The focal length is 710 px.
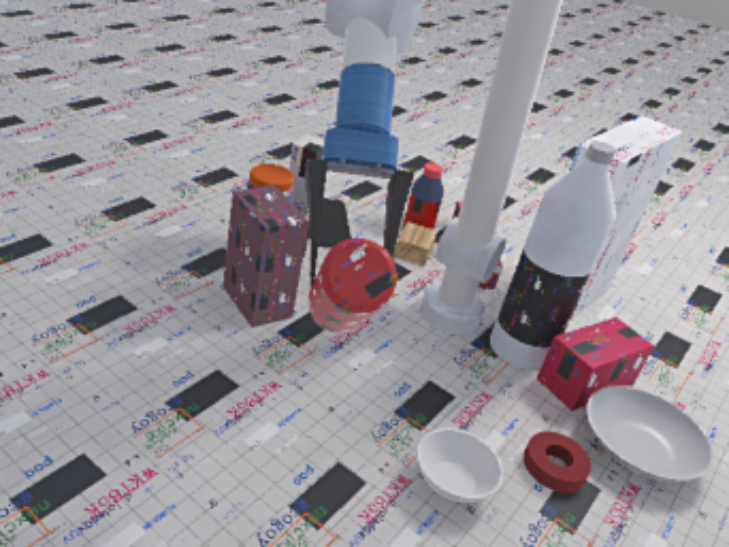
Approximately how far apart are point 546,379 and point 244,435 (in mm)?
407

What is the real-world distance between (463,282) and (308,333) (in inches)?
8.72

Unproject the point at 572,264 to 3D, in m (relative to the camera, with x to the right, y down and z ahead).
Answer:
(0.251, -0.011, 0.889)

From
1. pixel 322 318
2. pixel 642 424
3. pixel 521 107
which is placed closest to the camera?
pixel 322 318

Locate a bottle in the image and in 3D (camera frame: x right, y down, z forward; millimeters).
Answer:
[557, 260], at (233, -17, 889)

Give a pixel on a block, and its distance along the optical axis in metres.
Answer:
[414, 243], 1.133 metres

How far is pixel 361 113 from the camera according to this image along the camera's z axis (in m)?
0.64

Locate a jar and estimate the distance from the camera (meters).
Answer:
[352, 284], 0.560 meters

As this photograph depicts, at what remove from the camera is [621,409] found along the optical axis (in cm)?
93.8

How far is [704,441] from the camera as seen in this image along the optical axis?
892 mm

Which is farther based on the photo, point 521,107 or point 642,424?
point 642,424

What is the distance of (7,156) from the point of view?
3.880 feet

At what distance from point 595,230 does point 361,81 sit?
37.0 cm

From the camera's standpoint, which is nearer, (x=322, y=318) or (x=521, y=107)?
(x=322, y=318)

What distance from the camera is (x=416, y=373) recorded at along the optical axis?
933 mm

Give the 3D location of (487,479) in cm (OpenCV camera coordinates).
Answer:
(13.1, 22.3, 79.4)

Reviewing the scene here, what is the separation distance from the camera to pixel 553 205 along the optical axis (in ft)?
2.85

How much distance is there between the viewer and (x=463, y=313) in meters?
1.00

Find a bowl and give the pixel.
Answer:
[459, 465]

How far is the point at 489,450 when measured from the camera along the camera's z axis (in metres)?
0.81

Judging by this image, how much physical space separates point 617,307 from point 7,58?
136.3 cm
